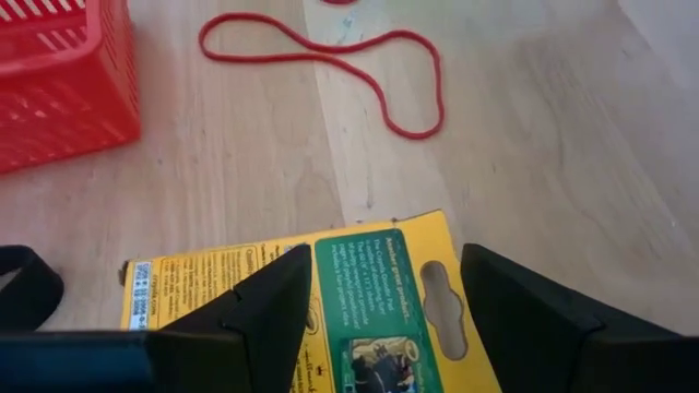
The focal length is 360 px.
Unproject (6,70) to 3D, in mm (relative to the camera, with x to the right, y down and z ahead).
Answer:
(-106, -39, 107)

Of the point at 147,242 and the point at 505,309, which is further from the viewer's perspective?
the point at 147,242

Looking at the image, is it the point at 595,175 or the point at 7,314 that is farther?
the point at 595,175

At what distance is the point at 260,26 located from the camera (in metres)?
0.202

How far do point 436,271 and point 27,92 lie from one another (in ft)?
0.504

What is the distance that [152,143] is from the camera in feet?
0.538

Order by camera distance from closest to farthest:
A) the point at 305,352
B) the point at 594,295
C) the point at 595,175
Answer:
1. the point at 305,352
2. the point at 594,295
3. the point at 595,175

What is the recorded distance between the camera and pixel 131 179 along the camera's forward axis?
155 mm

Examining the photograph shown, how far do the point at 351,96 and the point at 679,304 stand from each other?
6.55 inches

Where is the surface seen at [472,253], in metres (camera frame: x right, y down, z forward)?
(0.034, 0.016, 0.098)

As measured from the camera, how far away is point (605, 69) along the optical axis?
0.195m

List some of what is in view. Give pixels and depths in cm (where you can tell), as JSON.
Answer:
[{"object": "red rubber band", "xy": [327, 60]}, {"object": "yellow packet", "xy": [327, 300], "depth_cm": 12.4}]

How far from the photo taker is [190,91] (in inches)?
7.04

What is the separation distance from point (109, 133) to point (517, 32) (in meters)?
0.221

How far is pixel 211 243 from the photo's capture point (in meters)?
0.144

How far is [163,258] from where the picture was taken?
0.129m

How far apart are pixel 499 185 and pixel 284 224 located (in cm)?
9.8

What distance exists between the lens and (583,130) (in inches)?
6.94
